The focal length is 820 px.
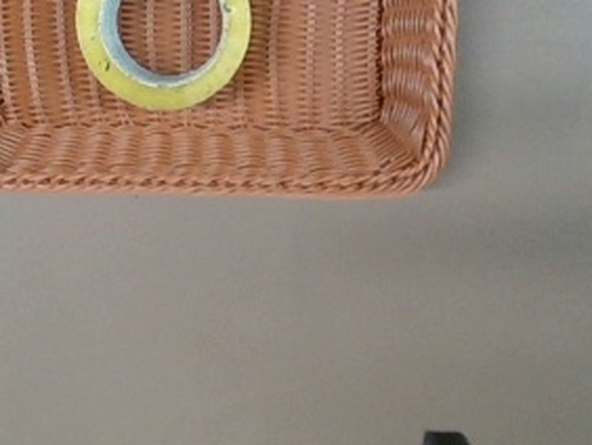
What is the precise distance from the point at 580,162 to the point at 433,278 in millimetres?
134

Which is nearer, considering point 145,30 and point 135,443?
point 145,30

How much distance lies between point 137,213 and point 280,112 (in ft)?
0.422

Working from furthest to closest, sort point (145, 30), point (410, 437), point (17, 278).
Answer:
point (410, 437) > point (17, 278) > point (145, 30)

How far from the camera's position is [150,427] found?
0.636 meters

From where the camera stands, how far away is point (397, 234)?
606 millimetres

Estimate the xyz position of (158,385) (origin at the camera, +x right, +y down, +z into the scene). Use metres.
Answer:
(-0.106, 0.124, 0.628)

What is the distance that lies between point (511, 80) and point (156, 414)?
36.3cm

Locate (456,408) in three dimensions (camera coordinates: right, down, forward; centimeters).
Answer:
(12.1, 14.1, 64.1)

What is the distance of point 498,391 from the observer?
0.639 m

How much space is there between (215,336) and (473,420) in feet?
0.683

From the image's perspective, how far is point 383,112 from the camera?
0.576 m

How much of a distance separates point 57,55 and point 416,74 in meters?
0.249

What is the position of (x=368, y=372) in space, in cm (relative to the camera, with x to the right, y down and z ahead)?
(5.4, 11.3, 63.2)

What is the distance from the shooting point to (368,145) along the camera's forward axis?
0.567 metres

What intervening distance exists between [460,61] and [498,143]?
6.5 cm

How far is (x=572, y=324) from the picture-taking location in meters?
0.628

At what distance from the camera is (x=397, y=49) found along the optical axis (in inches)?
21.70

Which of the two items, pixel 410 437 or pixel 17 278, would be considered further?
pixel 410 437

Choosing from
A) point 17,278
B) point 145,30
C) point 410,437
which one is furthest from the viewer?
point 410,437

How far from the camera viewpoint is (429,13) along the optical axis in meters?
0.518

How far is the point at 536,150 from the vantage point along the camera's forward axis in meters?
0.594
